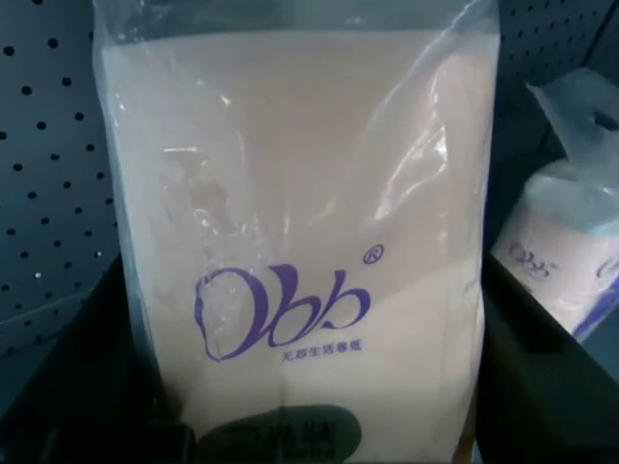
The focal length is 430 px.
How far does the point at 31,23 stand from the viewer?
25.6 cm

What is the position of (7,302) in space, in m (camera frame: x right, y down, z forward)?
(-0.267, 0.063, 0.359)

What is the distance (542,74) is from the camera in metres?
0.567

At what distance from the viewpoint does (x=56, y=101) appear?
29.0 centimetres

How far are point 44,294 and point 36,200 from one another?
0.331 feet

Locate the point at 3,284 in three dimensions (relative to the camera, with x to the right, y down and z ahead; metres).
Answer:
(-0.261, 0.045, 0.348)

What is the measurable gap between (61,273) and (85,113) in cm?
15.3

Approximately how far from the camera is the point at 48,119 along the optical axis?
29.4 centimetres

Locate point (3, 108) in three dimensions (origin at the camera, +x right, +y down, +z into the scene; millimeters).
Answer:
(-205, -83, 274)

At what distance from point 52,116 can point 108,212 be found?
3.77 inches

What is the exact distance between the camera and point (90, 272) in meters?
0.386

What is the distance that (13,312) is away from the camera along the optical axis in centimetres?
36.8

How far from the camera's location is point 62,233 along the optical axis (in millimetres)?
351

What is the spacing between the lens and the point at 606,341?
0.439 meters

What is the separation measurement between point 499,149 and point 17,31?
565 mm

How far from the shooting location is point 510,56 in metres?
0.513
